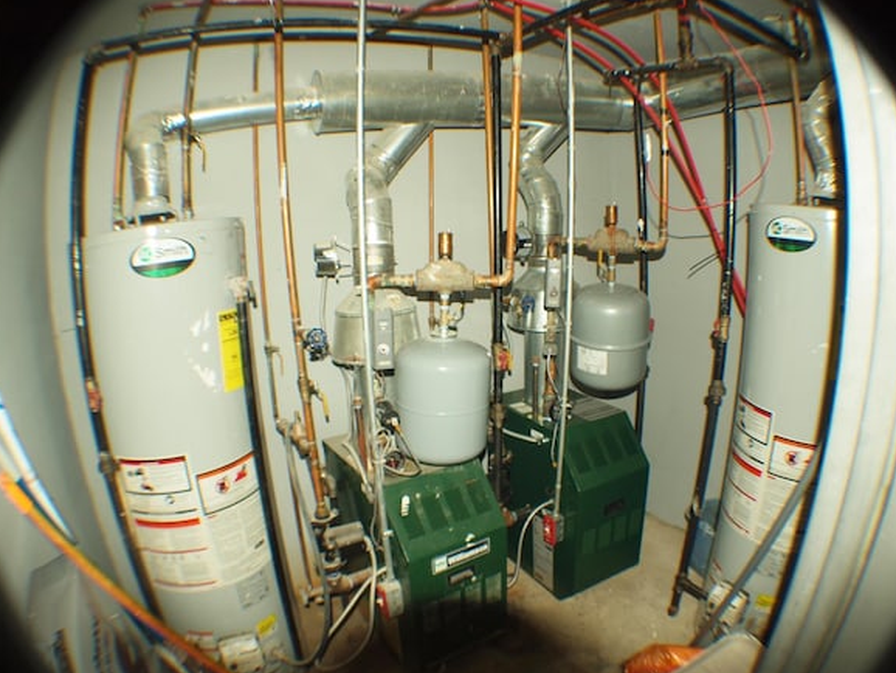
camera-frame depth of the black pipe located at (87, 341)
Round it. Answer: 155 centimetres.
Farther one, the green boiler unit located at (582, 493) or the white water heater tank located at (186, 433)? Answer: That's the green boiler unit.
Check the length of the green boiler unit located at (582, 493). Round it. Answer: close to 81 centimetres
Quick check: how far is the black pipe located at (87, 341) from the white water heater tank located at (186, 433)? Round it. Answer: Looks like 37 centimetres.
